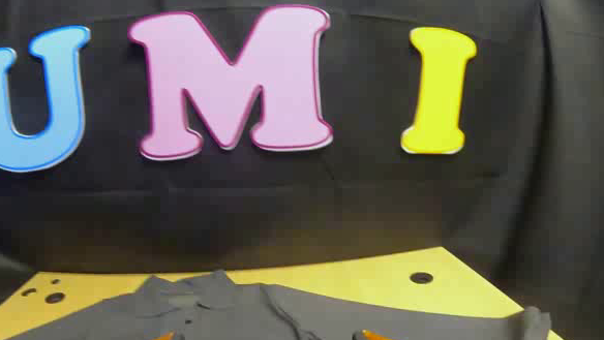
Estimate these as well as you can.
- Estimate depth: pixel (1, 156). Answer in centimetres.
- 47.8 centimetres
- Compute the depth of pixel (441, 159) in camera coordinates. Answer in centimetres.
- 72.9 centimetres
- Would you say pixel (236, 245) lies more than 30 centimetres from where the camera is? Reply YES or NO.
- YES
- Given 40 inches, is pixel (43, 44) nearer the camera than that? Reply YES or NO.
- YES
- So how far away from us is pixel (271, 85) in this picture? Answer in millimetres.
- 582 millimetres
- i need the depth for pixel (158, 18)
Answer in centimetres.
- 49.8 centimetres
